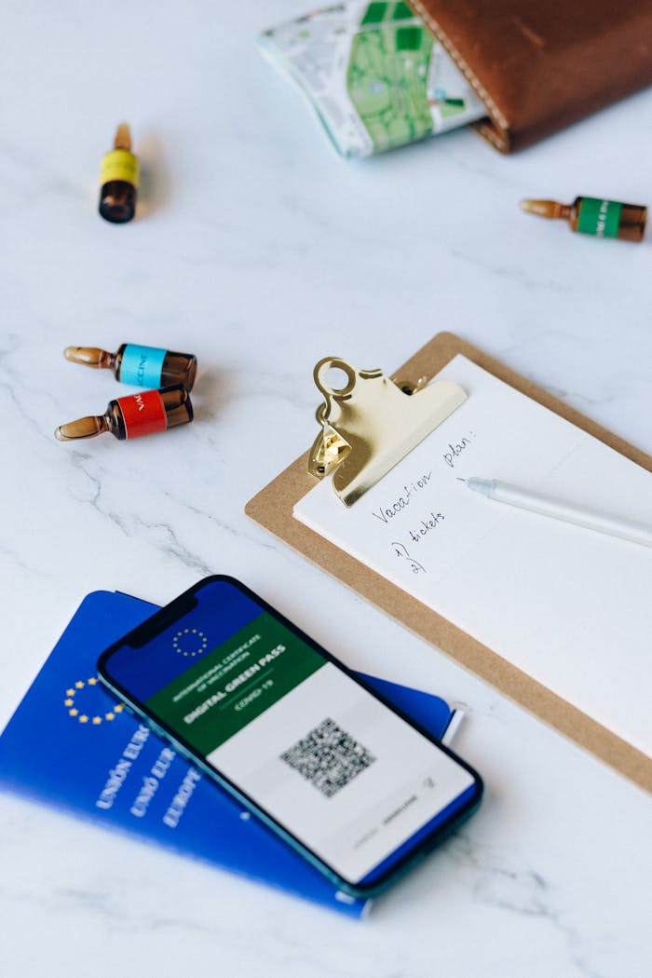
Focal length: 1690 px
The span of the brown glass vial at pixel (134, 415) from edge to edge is 1.8 centimeters.
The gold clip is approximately 6.6 centimeters in width.
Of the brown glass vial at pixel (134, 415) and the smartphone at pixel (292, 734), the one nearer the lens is the smartphone.
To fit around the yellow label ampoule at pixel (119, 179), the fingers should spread 1.7 centimeters.
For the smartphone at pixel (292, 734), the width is 5.8 centimeters.
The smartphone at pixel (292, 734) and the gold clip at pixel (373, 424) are 14.0 centimeters apart.
